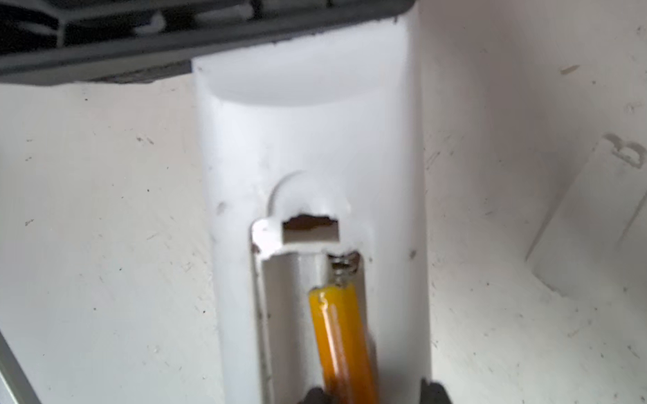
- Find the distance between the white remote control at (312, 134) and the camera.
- 0.095 metres
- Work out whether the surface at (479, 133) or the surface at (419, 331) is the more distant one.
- the surface at (479, 133)
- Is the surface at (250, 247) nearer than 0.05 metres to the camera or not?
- no
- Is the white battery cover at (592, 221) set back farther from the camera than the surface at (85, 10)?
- yes
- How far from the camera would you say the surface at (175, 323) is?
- 0.240 metres
